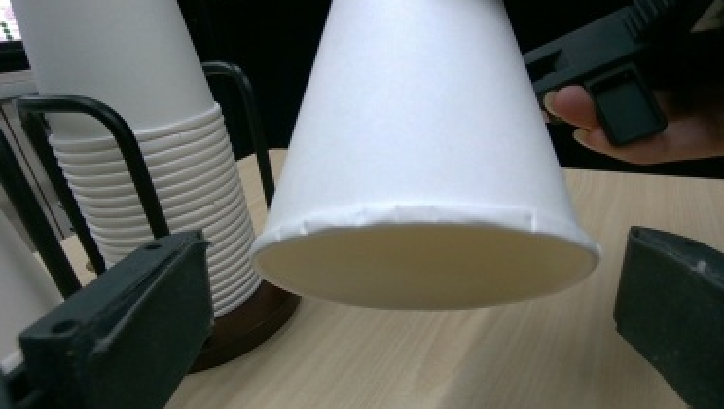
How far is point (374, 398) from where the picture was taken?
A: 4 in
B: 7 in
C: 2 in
B
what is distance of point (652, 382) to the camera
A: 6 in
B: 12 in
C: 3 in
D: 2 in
A
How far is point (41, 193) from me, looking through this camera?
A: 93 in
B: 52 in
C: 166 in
B
